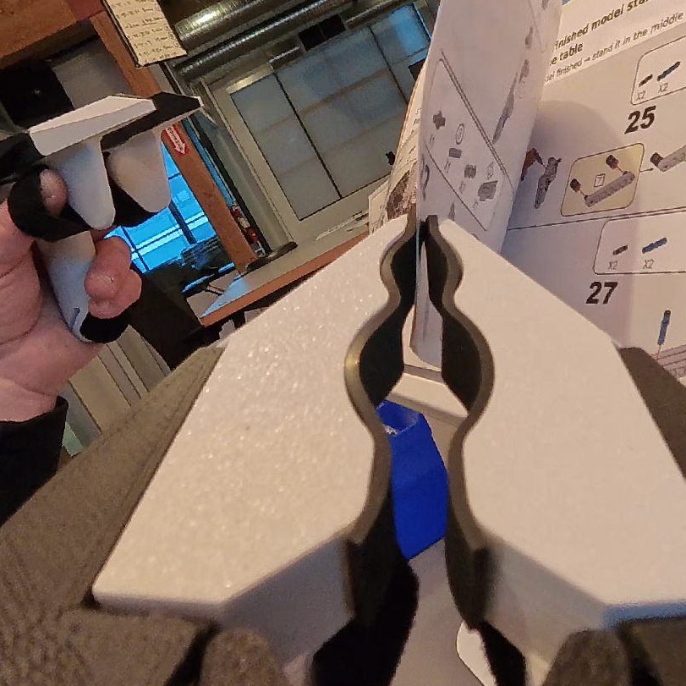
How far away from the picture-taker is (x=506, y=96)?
0.153m

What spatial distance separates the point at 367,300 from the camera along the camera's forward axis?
0.104m

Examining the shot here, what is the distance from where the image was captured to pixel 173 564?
71 millimetres

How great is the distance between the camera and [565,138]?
9.48 inches

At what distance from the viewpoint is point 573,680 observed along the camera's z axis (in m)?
0.058

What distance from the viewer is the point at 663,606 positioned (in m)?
0.063
